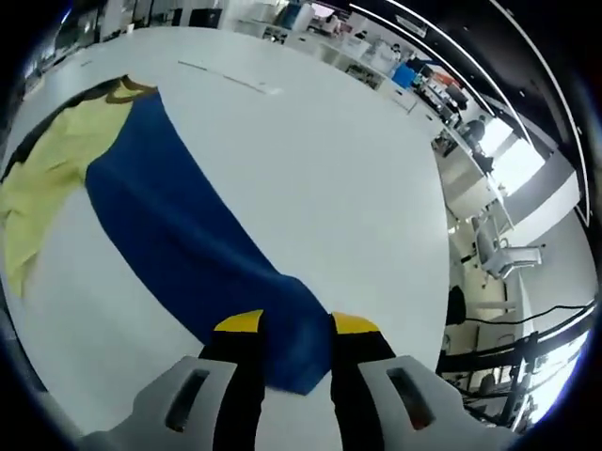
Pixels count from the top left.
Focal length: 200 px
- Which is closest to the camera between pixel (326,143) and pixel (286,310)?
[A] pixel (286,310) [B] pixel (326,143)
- [A]
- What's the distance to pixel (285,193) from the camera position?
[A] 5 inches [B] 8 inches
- [B]
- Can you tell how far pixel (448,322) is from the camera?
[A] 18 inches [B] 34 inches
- [B]
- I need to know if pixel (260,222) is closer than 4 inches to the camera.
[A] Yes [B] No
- [B]
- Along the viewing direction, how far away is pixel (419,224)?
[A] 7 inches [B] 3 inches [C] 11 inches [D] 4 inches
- [C]
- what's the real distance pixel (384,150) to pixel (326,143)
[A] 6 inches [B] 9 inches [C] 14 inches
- [A]
